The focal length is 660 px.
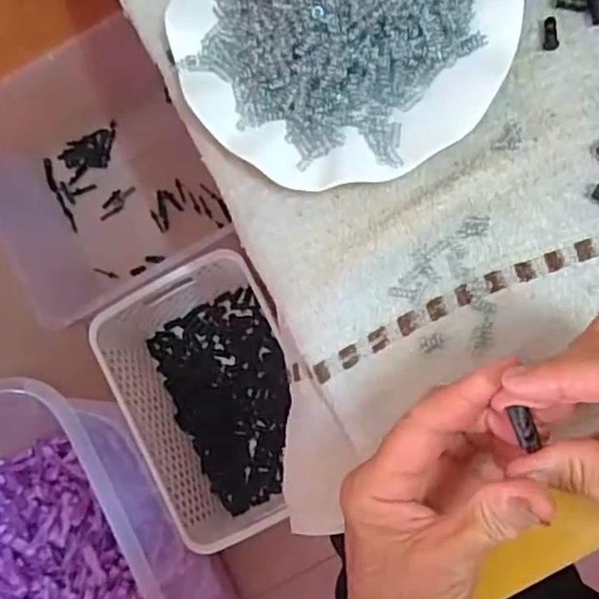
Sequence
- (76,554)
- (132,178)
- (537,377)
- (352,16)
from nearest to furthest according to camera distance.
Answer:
(537,377) → (352,16) → (76,554) → (132,178)

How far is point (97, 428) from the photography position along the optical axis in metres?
0.782

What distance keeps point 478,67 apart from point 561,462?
0.693ft

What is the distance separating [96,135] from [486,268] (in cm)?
74.2

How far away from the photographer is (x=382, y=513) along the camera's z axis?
272 mm

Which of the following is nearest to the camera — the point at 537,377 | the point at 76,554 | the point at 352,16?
the point at 537,377

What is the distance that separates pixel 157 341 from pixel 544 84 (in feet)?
2.135

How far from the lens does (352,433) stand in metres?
0.355

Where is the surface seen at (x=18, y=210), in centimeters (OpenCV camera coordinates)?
(-34.0, -10.7, 87.0)

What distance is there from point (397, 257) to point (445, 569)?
0.538 feet

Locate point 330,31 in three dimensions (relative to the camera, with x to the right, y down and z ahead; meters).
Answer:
(0.017, -0.135, 0.344)

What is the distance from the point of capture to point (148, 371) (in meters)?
0.874

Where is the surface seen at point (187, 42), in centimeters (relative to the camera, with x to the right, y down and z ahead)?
(-5.9, -14.0, 38.1)

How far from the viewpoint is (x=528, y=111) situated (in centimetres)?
35.2

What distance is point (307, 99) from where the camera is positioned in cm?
35.8

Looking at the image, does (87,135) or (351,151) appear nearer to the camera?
(351,151)

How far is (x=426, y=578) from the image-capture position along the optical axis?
0.255m

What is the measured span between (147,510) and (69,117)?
0.525m

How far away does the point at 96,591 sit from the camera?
772 millimetres

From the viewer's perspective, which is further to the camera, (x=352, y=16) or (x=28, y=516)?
(x=28, y=516)

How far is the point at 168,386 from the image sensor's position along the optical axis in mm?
886

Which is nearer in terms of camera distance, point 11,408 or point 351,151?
point 351,151

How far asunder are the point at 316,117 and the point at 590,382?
20.7 centimetres
